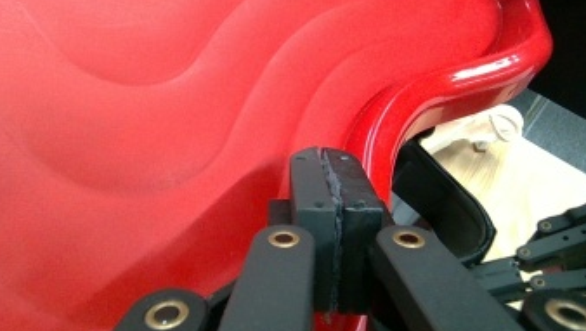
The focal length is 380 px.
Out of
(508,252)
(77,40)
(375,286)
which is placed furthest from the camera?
(508,252)

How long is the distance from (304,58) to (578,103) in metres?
1.55

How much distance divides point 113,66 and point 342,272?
0.301ft

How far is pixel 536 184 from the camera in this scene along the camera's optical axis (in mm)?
528

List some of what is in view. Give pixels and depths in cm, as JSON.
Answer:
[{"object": "red lid", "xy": [132, 123], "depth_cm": 11.8}]

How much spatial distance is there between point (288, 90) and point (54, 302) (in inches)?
4.03

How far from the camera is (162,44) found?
12.2 cm

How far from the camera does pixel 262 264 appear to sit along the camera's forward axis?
0.214 feet

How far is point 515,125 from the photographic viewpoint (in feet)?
1.57

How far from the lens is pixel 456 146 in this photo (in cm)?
55.2

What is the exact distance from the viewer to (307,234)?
74mm

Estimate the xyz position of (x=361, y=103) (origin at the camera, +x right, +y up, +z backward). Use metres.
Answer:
(0.026, 0.024, -0.145)

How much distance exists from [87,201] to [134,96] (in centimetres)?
3.6

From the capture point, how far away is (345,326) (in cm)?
9.0

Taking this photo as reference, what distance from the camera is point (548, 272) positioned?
0.25 m

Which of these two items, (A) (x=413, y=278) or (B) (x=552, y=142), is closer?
(A) (x=413, y=278)

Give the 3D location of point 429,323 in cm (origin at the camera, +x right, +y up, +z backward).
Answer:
(1.9, -2.2, -5.3)
